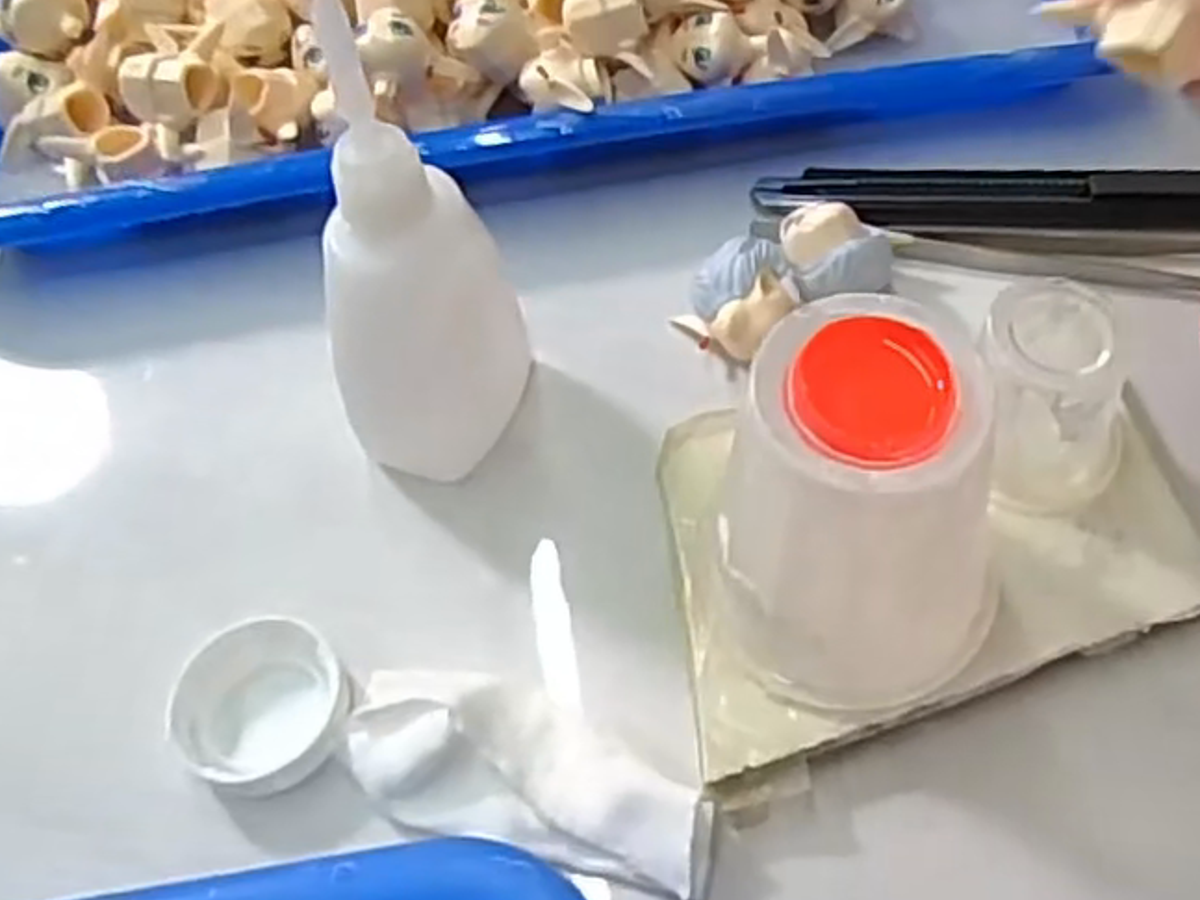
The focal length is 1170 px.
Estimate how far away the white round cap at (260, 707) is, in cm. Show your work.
Endpoints: (168, 704), (351, 704)
Real size ≈ 3.5 cm
Size in pixels = 351 - 168 = 183 px
Depth = focal length · real size / size in pixels = 1170 · 3.5 / 183 = 22.4 cm
